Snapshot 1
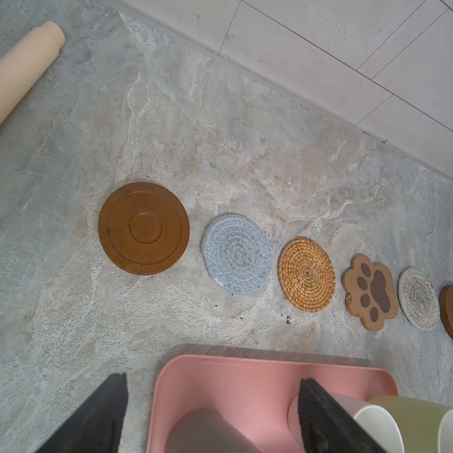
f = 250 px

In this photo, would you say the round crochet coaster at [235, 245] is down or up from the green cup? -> up
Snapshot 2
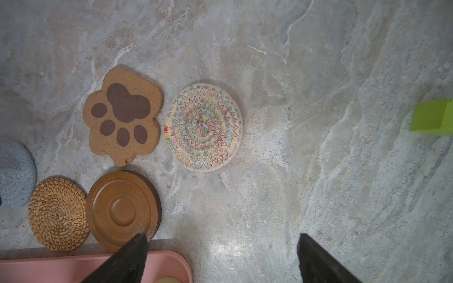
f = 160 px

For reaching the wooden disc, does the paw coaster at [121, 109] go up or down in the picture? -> down
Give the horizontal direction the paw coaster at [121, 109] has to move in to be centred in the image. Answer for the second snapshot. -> right
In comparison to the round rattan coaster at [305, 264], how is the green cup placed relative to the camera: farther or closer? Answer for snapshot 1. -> closer
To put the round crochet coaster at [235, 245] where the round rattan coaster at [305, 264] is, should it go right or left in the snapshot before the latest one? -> right
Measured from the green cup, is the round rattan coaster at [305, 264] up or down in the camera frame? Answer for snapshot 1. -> up
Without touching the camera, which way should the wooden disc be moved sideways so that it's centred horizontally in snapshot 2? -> right
